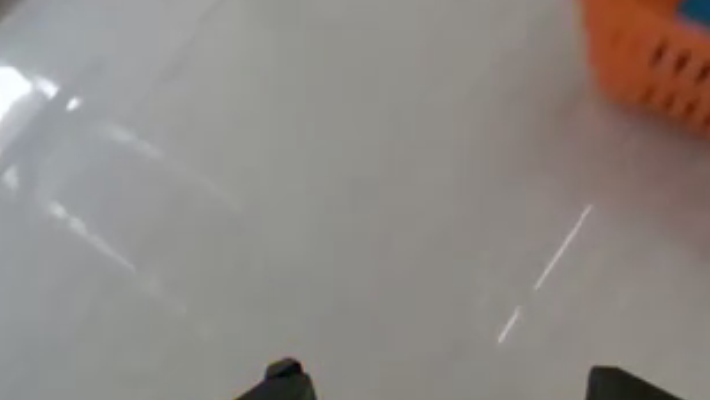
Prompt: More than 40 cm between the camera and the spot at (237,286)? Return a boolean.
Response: false

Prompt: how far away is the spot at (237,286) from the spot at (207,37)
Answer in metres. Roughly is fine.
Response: 0.11 m

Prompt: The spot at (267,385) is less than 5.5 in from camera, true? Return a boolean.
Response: true

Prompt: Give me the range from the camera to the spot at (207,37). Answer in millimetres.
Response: 316 mm

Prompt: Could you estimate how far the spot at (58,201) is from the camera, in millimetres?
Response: 287 mm

